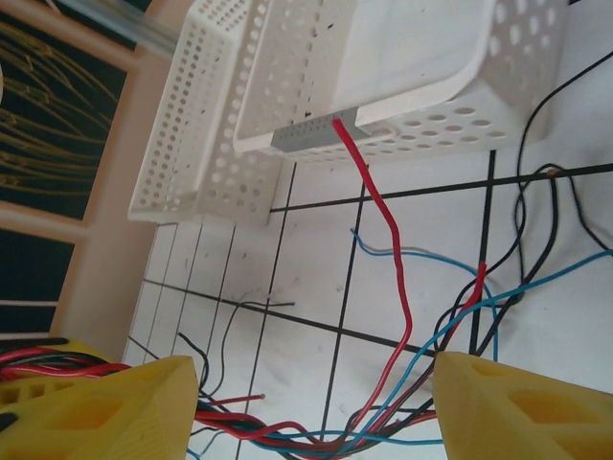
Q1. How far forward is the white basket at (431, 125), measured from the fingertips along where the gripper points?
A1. 0.132 metres.

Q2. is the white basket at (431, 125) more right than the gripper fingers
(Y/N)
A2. Y.

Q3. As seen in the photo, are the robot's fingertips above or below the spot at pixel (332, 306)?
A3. Below.

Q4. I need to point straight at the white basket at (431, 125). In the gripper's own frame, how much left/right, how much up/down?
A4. 0.062 metres to the right and 0.036 metres up.

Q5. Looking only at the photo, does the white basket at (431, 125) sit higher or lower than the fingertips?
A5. Higher.

